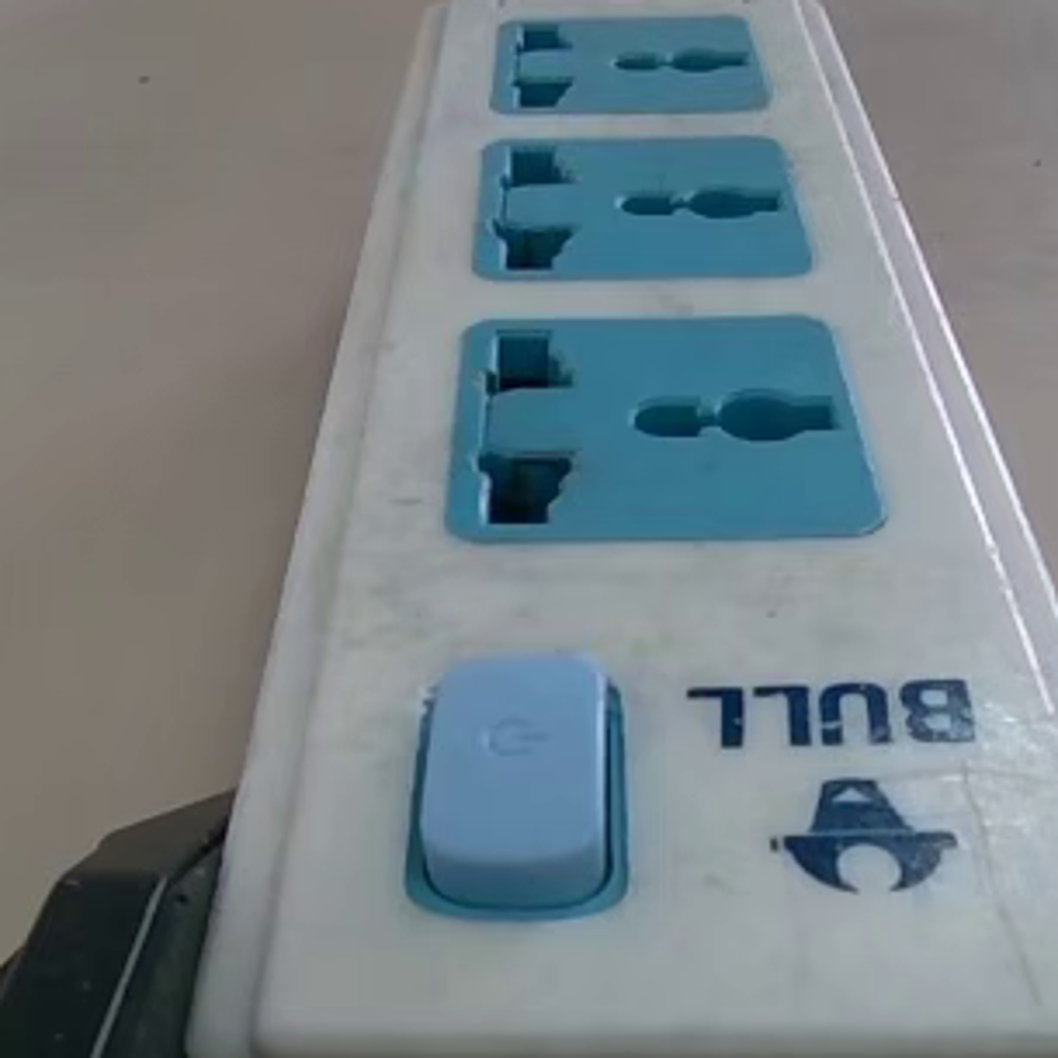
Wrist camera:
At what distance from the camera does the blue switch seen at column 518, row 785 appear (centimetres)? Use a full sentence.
The blue switch seen at column 518, row 785 lies at roughly 8.0 cm from the camera.
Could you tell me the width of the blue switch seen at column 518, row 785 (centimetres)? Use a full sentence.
A grasp on the blue switch seen at column 518, row 785 requires a jaw opening of about 1.2 cm.
